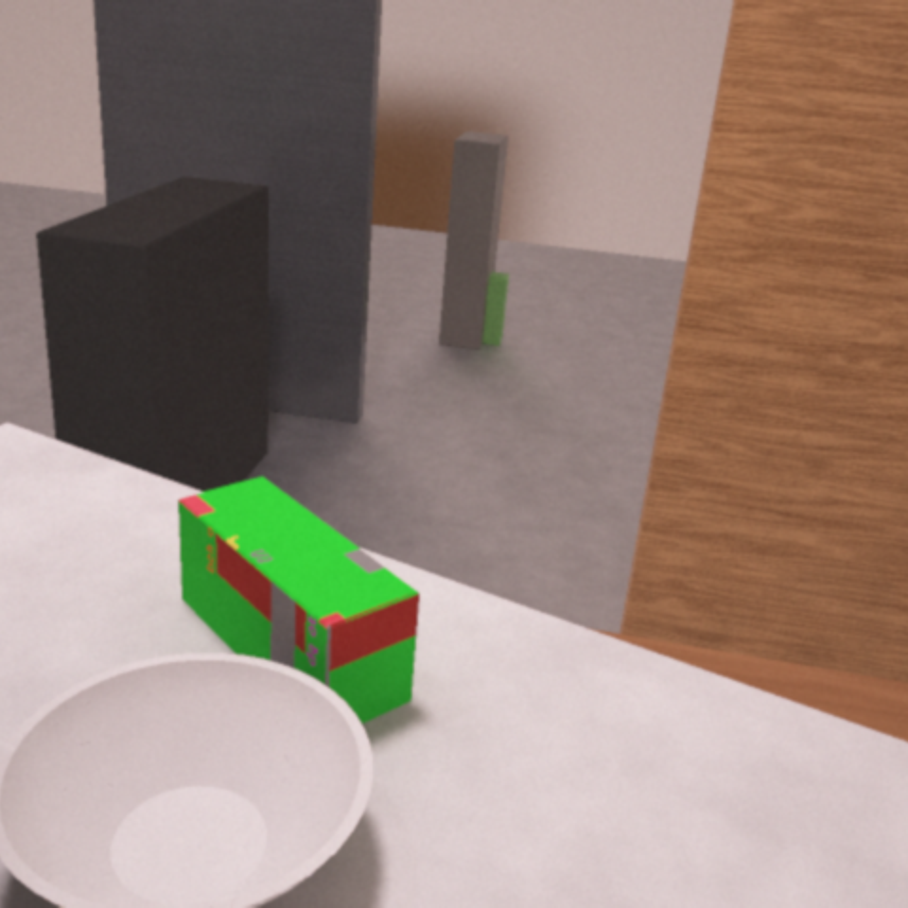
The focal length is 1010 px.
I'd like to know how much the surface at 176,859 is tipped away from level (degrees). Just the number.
0
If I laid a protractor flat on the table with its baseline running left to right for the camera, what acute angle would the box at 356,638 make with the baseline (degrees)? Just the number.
49
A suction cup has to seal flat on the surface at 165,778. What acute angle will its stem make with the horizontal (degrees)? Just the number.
49
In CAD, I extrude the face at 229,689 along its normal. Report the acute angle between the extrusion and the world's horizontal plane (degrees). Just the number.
39
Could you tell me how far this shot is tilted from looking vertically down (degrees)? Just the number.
65
